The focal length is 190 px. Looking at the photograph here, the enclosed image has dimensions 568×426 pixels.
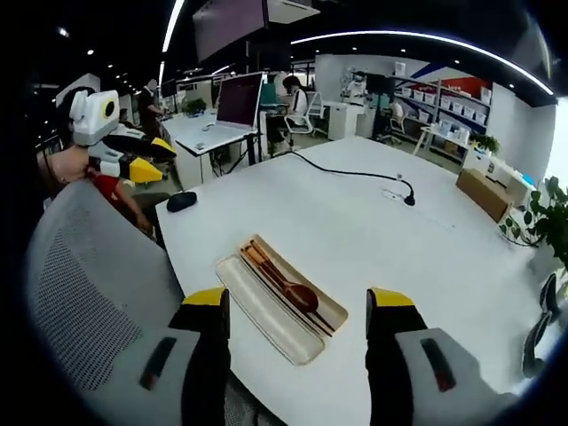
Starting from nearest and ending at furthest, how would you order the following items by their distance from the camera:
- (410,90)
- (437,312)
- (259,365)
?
(259,365)
(437,312)
(410,90)

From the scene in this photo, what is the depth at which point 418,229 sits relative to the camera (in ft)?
1.34

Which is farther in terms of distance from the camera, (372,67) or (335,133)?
(372,67)

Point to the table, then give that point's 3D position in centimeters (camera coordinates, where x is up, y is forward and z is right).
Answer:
(355,231), at (-5.0, 41.2, 14.4)

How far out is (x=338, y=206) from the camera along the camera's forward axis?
19.29 inches

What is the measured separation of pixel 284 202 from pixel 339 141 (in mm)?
690

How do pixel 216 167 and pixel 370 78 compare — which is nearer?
pixel 216 167

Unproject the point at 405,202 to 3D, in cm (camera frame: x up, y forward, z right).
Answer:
(2.0, 50.7, 34.7)

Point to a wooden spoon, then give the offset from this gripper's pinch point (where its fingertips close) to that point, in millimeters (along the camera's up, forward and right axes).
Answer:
(300, 295), offset (-74, 132, 0)

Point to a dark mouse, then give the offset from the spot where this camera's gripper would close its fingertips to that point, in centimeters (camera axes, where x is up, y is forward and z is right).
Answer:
(180, 201), offset (7.6, 34.7, -33.5)

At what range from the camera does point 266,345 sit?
0.21m

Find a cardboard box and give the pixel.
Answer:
(484, 191)

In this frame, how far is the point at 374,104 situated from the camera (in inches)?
151.84

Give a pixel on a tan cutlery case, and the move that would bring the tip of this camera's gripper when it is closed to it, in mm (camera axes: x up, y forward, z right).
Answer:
(330, 311), offset (-97, 120, 45)

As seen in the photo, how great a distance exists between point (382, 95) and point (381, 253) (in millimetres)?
4815

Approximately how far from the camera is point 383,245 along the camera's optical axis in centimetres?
37.3

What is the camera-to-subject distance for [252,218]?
1.471ft

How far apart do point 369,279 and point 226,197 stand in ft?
1.42

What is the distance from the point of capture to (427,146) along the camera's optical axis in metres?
3.90

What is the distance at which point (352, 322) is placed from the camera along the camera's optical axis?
0.24 metres

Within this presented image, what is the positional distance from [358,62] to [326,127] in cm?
330.8

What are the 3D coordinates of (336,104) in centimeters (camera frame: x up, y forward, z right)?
(228.2, 355.8, 96.0)

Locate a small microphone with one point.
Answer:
(408,200)
